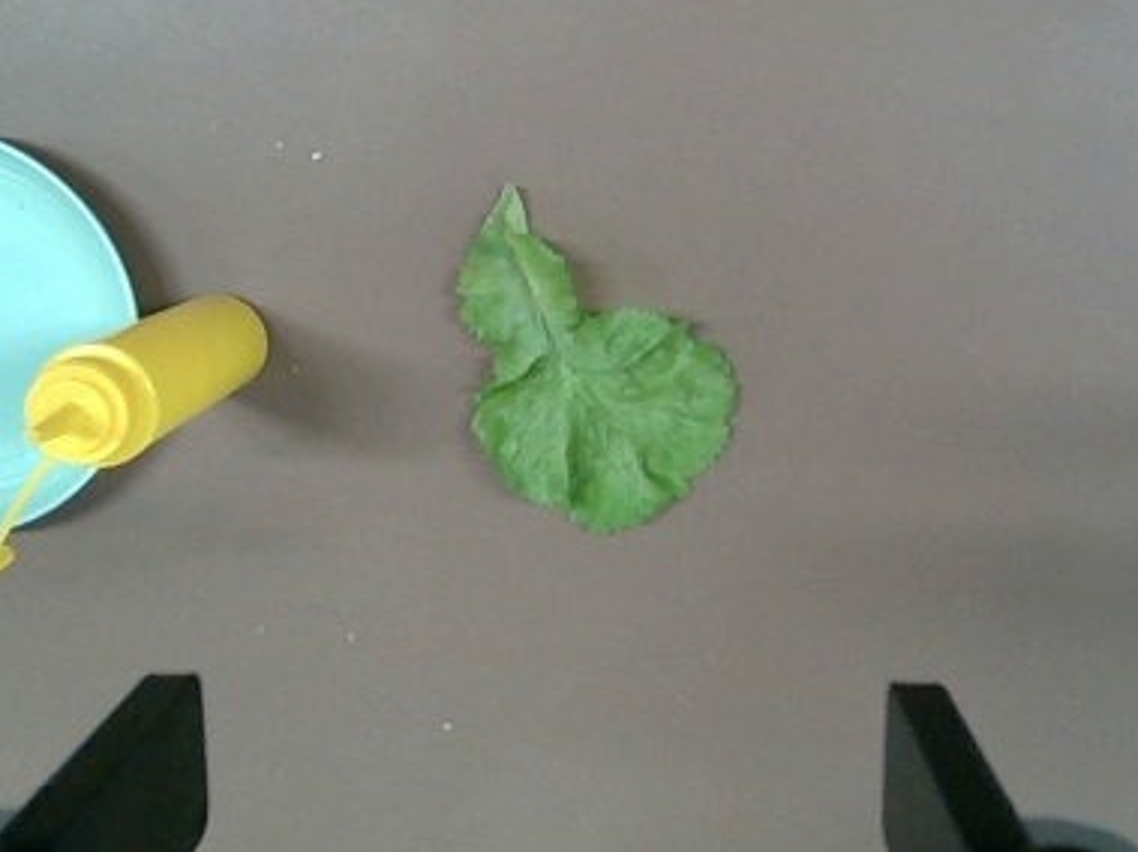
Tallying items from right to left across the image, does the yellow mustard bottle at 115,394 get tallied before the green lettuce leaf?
no
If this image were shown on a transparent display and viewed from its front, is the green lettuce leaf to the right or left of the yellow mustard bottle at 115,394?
right
